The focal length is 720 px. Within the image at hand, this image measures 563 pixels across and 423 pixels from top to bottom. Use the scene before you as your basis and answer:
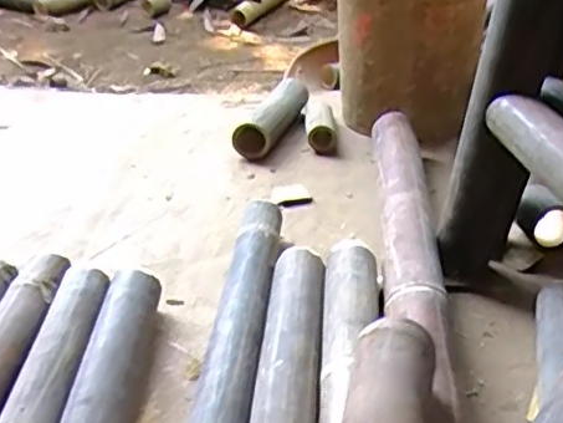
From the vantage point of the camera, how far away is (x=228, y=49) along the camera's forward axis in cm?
229.0

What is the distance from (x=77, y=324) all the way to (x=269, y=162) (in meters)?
0.522

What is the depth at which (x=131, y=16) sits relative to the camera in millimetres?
2562

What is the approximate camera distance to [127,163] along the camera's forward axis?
1.238 meters

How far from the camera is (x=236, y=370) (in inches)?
28.68

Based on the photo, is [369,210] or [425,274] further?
[369,210]

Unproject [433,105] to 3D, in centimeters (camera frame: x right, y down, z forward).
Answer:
(26.6, -18.6, 125.4)

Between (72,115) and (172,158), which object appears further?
(72,115)

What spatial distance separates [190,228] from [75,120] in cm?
46.6

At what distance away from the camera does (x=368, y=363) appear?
610 millimetres

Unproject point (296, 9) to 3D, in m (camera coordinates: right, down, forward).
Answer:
(0.055, -0.742, 2.634)

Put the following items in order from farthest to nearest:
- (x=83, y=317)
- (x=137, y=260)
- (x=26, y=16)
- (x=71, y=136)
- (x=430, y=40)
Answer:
(x=26, y=16) → (x=71, y=136) → (x=430, y=40) → (x=137, y=260) → (x=83, y=317)

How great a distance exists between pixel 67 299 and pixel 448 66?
2.452ft

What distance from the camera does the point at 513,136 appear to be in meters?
0.780

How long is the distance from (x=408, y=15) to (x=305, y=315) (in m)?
0.617

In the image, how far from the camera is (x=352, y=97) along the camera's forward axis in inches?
52.46

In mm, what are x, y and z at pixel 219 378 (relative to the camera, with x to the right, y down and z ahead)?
(-62, 166, 714)

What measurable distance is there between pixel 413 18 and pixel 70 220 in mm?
643

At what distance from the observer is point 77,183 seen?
114.1 cm

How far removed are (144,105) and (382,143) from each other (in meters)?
0.547

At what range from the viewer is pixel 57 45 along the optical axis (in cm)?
242.8

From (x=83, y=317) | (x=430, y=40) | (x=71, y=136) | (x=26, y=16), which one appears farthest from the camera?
(x=26, y=16)

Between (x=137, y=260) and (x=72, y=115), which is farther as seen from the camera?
(x=72, y=115)
